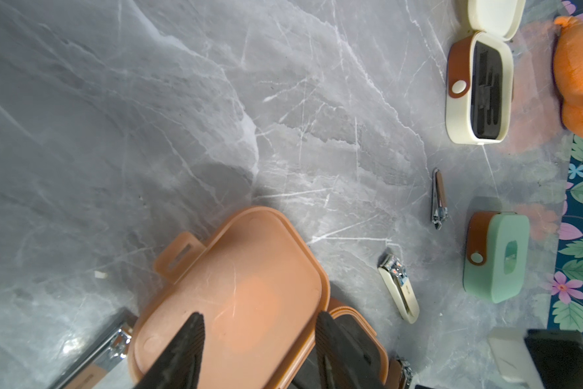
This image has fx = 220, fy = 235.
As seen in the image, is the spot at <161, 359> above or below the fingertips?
below
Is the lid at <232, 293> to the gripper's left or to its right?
left
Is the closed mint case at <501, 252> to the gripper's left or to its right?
right
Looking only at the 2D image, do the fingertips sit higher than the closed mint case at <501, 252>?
no
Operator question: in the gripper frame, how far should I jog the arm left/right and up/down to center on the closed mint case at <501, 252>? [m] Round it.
right by 0.30 m, then down by 0.09 m
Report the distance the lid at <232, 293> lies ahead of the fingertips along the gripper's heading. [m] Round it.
about 0.03 m
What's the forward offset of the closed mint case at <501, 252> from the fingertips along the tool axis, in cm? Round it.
about 15 cm
